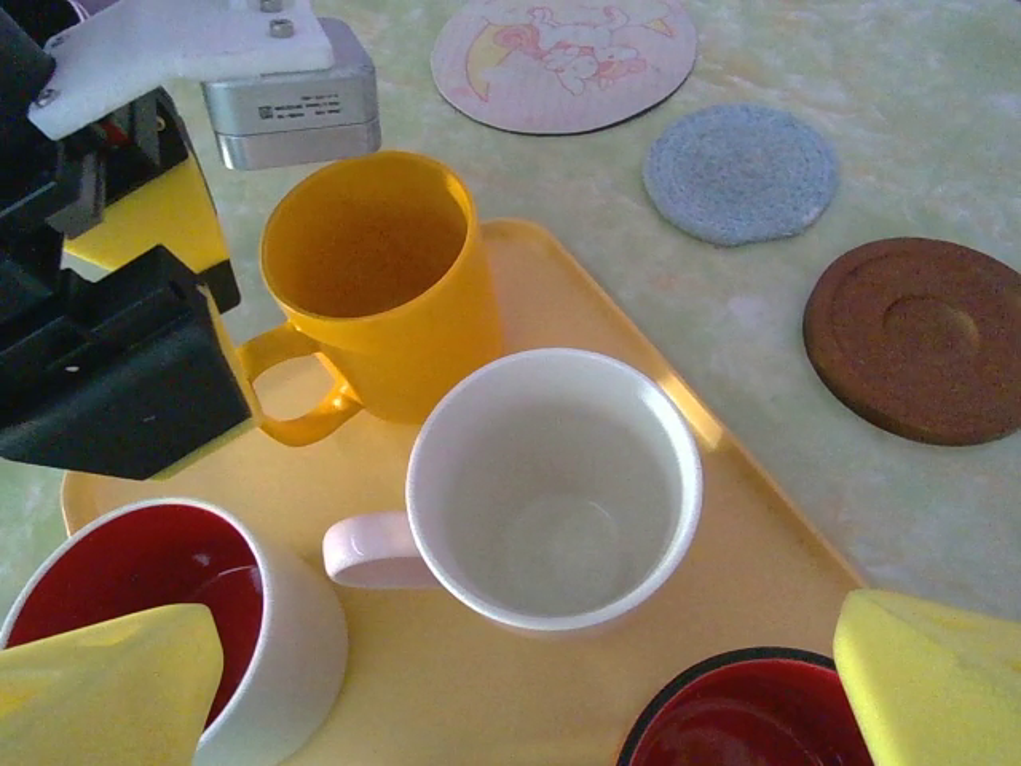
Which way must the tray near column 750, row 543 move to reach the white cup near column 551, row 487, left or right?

left

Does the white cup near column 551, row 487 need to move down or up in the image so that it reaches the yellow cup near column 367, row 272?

up

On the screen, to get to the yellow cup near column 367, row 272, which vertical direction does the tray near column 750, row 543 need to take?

up

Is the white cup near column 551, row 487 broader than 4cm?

yep

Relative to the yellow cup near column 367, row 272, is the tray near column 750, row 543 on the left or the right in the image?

right

